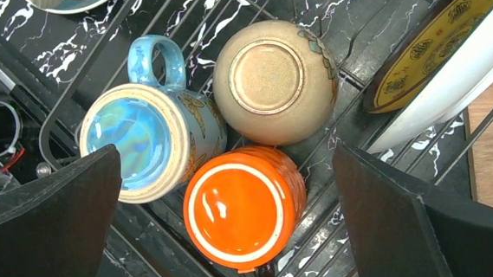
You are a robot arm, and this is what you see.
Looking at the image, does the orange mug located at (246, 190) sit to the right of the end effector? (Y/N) Y
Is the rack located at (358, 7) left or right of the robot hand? Right
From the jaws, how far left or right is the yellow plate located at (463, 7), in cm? 19.0 cm to the right
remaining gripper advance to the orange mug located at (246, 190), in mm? About 42 mm
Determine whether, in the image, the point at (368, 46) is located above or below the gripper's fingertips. Above
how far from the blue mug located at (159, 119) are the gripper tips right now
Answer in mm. About 115 mm
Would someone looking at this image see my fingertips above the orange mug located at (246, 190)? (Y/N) Y
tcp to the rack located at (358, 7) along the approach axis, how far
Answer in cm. About 21.8 cm
